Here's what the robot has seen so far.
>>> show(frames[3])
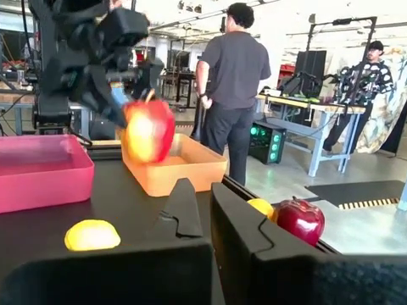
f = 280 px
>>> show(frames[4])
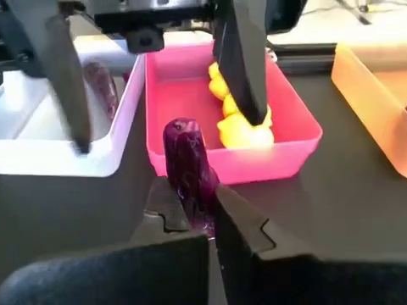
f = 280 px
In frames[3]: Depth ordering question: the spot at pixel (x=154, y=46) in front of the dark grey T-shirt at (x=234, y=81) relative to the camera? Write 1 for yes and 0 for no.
0
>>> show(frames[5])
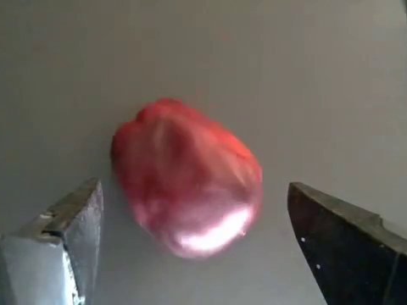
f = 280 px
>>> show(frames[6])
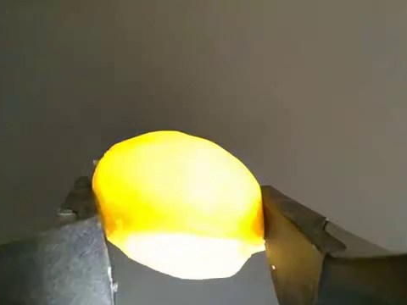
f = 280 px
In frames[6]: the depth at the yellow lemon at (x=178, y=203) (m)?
Approximately 0.08 metres.
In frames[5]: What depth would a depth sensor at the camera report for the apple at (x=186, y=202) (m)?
It's 0.12 metres away.
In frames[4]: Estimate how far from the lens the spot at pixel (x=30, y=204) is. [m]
That's 0.31 metres.
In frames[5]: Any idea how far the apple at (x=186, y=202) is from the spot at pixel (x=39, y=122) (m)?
Estimated: 0.10 metres.
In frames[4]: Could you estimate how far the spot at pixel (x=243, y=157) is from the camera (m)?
Estimated at 0.30 metres.
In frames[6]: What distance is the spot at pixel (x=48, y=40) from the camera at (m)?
0.14 metres from the camera.
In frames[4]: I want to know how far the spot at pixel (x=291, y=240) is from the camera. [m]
The camera is 0.08 metres from the spot at pixel (x=291, y=240).
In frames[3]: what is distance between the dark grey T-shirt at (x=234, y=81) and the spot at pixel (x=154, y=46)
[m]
Best guess: 3.36 metres.
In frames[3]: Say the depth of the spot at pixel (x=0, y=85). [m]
Depth: 2.03 metres.
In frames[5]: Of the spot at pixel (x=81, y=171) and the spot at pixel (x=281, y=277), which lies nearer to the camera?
The closer one is the spot at pixel (x=81, y=171).
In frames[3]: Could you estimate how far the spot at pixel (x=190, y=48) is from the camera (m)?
5.07 metres from the camera.
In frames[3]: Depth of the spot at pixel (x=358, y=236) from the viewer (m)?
I'd estimate 2.22 metres.
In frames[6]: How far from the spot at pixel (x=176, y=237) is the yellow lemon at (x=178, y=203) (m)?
Roughly 0.01 metres in a straight line.
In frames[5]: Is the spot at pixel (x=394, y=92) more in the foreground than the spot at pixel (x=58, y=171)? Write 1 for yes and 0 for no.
0
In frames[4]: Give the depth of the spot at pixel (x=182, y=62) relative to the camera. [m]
Roughly 0.49 metres from the viewpoint.
